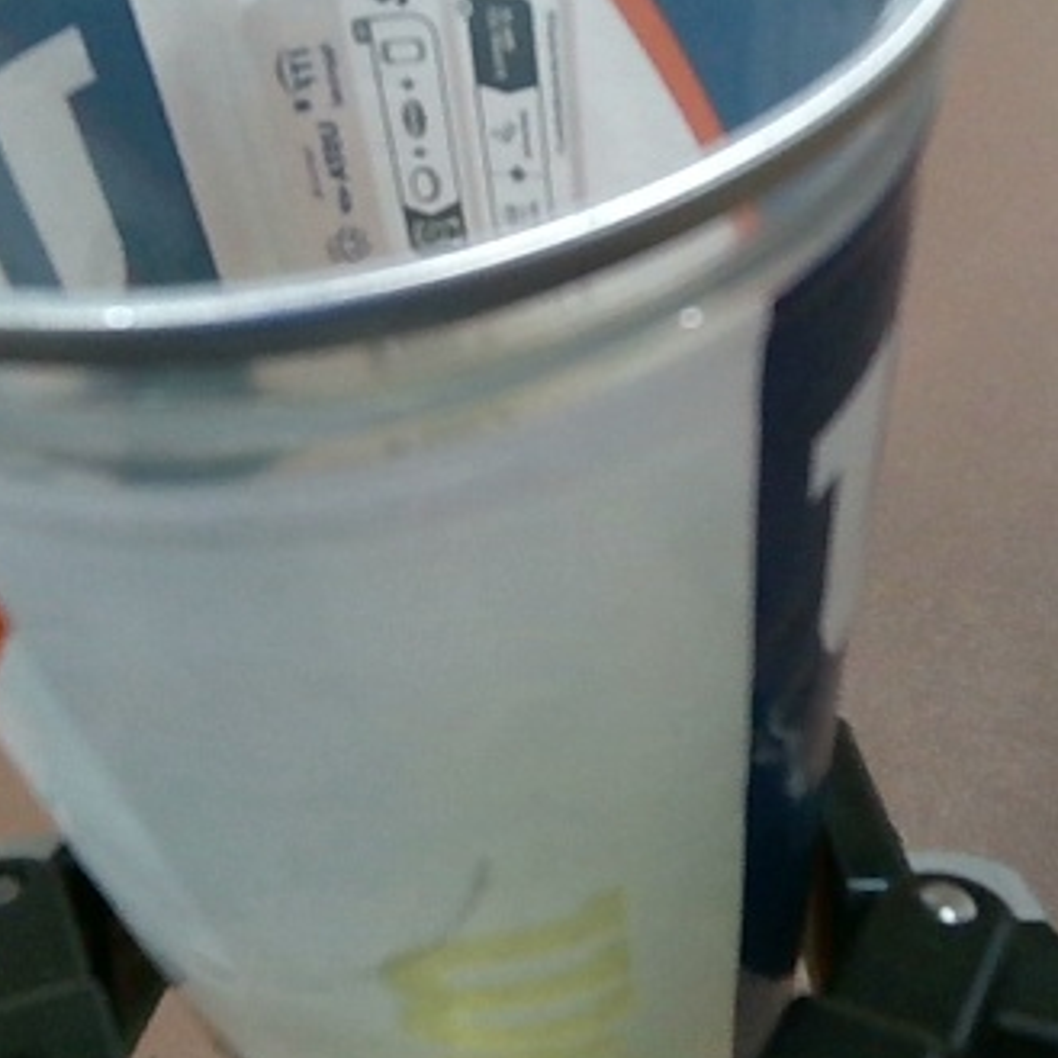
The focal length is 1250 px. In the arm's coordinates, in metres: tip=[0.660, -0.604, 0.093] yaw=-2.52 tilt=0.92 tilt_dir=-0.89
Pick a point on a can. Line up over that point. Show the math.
Can: pixel (287, 252)
Going straight down, the gripper lands at: (571, 1050)
Gap right in the picture: about -0.020 m
Gap up in the picture: about 0.040 m
Picture right, in the arm's axes = (cos(yaw), sin(yaw)) = (cos(-2.52), sin(-2.52)) = (-0.813, -0.582)
Picture up, in the arm's axes = (-sin(yaw), cos(yaw)) = (0.582, -0.813)
Move = gap right * picture right + gap up * picture up = -0.020 * (-0.813, -0.582) + 0.040 * (0.582, -0.813) = (0.040, -0.021) m
Goal = tip + move = (0.660, -0.604) + (0.040, -0.021) = (0.700, -0.625) m
Distance to move = sqrt(0.040^2 + (-0.021)^2) = 0.045 m
Lined up before moving (within 0.02 m)? 0.045 >= 0.02, so no
